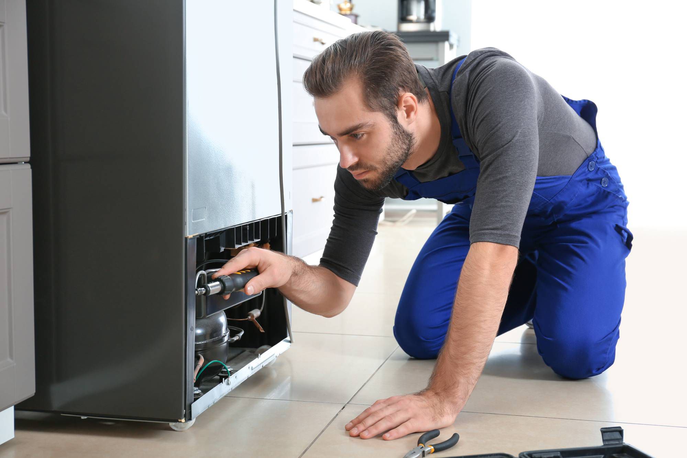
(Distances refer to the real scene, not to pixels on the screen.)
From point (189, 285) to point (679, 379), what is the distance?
1013 millimetres

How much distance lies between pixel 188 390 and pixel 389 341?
74 cm

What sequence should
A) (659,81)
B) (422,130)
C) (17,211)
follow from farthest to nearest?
(659,81) > (422,130) > (17,211)

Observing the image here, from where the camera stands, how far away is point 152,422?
1199 millimetres

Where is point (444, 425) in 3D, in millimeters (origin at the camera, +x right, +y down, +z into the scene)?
(162, 315, 1138)

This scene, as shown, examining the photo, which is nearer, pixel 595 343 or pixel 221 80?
pixel 221 80

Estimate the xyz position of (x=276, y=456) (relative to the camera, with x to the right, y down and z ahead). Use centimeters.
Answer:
(-10, 34, 106)

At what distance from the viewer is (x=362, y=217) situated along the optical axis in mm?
1479

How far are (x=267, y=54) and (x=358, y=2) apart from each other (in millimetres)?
3649

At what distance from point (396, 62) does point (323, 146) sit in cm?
139

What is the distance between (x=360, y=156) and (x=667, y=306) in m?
1.37

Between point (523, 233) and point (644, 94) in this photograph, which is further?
point (644, 94)

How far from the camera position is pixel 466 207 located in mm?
1700

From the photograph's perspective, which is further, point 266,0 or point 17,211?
point 266,0

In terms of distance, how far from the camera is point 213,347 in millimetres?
1245

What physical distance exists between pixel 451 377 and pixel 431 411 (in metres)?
0.06

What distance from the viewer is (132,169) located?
1072 millimetres

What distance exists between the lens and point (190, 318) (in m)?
1.09

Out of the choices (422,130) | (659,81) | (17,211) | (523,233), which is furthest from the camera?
(659,81)

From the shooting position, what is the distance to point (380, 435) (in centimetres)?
113

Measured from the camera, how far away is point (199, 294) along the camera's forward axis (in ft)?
3.68

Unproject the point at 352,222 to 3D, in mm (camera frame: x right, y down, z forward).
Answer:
(18, -14, 1482)

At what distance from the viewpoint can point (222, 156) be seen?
3.79ft
